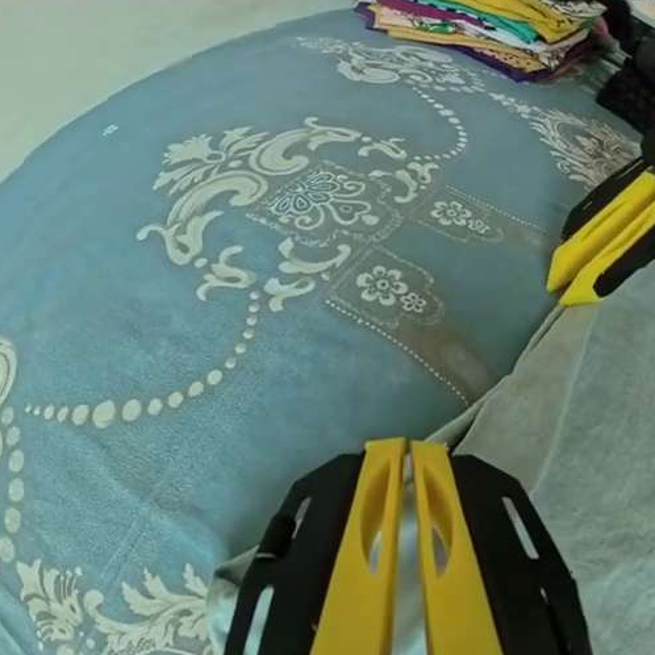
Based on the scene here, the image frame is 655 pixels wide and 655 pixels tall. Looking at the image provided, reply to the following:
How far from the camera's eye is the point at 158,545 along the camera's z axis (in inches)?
8.51

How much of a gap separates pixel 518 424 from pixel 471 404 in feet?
0.136

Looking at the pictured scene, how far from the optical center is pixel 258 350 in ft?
0.960

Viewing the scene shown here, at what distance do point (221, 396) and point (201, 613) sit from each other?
0.155 metres

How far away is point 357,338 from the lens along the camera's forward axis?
29.6 cm

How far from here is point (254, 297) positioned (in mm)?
319

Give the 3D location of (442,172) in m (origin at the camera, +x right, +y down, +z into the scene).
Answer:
(0.123, -0.188, 0.417)

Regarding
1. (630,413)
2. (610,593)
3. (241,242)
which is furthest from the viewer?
(241,242)

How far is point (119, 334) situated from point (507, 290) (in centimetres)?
34.5

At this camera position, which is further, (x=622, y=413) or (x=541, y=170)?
(x=541, y=170)

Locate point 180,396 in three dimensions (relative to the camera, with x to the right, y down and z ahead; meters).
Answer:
(-0.113, 0.046, 0.274)

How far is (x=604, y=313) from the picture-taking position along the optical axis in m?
0.300

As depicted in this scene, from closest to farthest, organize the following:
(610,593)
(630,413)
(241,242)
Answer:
(610,593) < (630,413) < (241,242)

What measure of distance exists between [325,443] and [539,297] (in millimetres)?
241

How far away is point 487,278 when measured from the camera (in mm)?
330

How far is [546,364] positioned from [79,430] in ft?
1.249

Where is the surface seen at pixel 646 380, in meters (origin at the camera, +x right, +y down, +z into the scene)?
(0.279, 0.025, 0.248)

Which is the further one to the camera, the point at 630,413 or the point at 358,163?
the point at 358,163

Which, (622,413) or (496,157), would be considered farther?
(496,157)

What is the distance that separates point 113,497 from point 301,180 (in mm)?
345

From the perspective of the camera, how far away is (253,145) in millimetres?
444

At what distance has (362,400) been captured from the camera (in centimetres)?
26.8

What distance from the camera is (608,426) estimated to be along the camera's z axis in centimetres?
22.6
